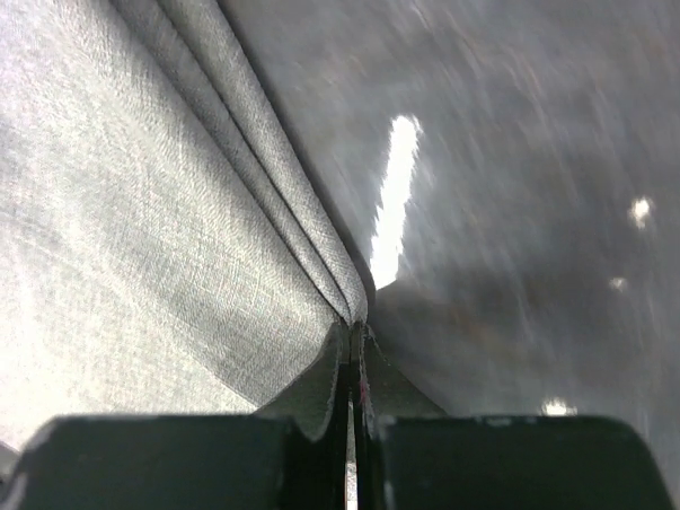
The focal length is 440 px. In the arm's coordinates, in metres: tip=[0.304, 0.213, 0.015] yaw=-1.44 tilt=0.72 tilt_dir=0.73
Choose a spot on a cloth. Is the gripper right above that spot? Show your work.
Cloth: at (178, 275)
Going straight down, the gripper lands at: (358, 328)
Gap right in the image ≈ -0.075 m
Gap up in the image ≈ 0.011 m
Image right, in the arm's axes = (cos(yaw), sin(yaw)) = (cos(-1.44), sin(-1.44)) = (0.130, -0.991)
Image up, in the arm's axes = (-sin(yaw), cos(yaw)) = (0.991, 0.130)
Move = gap right * image right + gap up * image up = -0.075 * (0.130, -0.991) + 0.011 * (0.991, 0.130) = (0.001, 0.076) m
Target = tip + move = (0.304, 0.213) + (0.001, 0.076) = (0.305, 0.289) m
Distance to move = sqrt(0.001^2 + 0.076^2) = 0.076 m
Lined up (within 0.02 m)? 0.076 >= 0.02, so no
